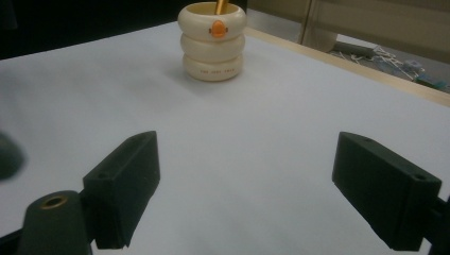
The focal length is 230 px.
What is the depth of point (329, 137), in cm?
27.6
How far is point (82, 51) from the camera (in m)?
0.45
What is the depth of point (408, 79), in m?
1.79
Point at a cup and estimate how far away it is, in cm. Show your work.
Location: (212, 38)
Edge pixels: (180, 41), (244, 41)
Span in pixels = 244 - 180 = 64 px
True span: about 9.8 cm
Distance from the camera = focal length * true span / span in pixels = 230 * 9.8 / 64 = 35.2 cm
